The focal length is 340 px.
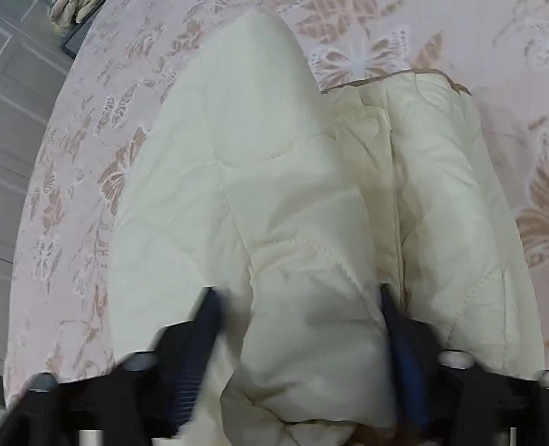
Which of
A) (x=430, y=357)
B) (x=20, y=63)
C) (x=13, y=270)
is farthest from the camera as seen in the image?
(x=20, y=63)

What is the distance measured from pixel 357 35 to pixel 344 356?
31.5cm

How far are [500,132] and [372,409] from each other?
0.209 m

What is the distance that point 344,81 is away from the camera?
29.5 centimetres

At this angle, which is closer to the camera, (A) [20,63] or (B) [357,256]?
(B) [357,256]

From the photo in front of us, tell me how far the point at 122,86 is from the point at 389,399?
68.1 centimetres

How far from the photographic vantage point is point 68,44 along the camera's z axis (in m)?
1.538

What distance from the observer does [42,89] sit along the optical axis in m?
1.419

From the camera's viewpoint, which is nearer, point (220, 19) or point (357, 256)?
point (357, 256)

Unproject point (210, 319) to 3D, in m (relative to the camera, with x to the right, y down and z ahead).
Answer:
(-0.021, 0.032, 0.110)

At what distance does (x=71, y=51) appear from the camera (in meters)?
1.587

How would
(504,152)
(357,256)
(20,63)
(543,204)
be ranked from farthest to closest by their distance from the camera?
(20,63) → (504,152) → (543,204) → (357,256)

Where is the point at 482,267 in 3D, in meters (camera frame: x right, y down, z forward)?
(0.079, 0.018, 0.113)

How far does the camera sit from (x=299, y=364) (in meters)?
0.103

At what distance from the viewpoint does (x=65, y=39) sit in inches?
60.49

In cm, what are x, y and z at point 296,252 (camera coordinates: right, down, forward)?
(0.7, 1.0, 11.7)

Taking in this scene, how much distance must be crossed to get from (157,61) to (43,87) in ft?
4.668

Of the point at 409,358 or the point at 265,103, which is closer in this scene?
the point at 409,358

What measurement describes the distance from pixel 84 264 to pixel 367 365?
0.467m

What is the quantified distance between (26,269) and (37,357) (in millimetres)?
216

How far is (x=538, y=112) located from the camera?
187 millimetres

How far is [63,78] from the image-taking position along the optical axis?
5.134ft

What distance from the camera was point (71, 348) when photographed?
40.6cm
